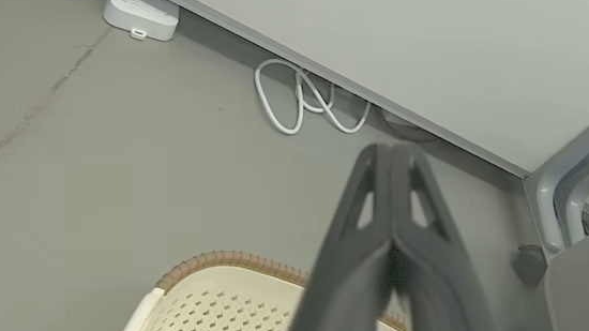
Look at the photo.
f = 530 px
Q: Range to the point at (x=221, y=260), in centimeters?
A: 45.1
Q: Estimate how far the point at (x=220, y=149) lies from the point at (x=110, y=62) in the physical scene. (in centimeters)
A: 18.3
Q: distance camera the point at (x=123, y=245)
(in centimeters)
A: 60.3
